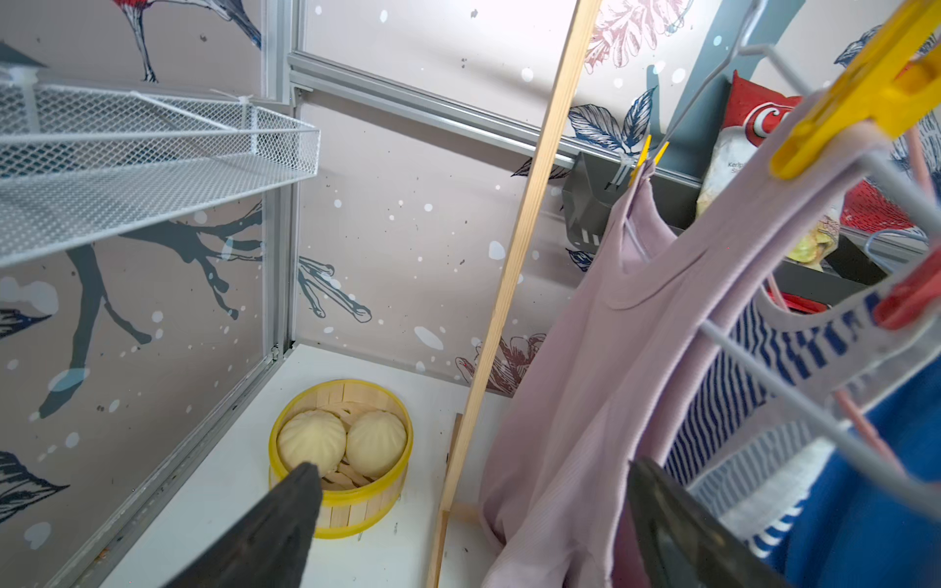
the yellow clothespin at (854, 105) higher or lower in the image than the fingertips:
higher
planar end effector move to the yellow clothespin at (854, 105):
right: 0.103 metres and up: 0.089 metres
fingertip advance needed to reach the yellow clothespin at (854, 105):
0.037 metres
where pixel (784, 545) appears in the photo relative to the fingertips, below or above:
below
